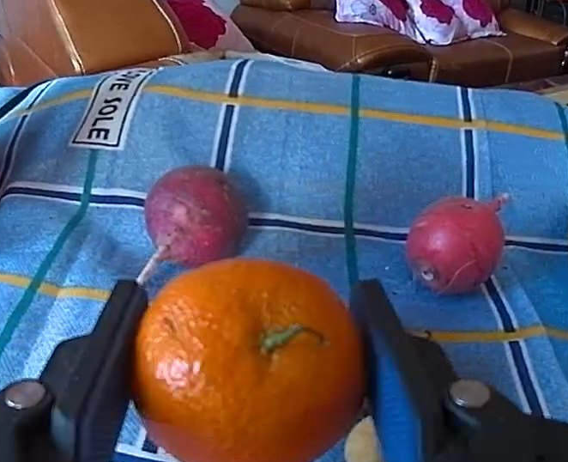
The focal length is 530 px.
Input: What distance is the spot at pixel <450, 249> from the camera at? I need it in millimeters. A rough figure will do. Answer in JSON.
Output: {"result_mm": 244}
Input: The spot at pixel <444, 259> is it farther from camera than the spot at pixel <327, 12>? Answer in JSON.
Output: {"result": false}
Input: What is the depth value of the spot at pixel <408, 149>? I need it in millimeters. A rough figure will do. Answer in JSON.
Output: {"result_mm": 321}
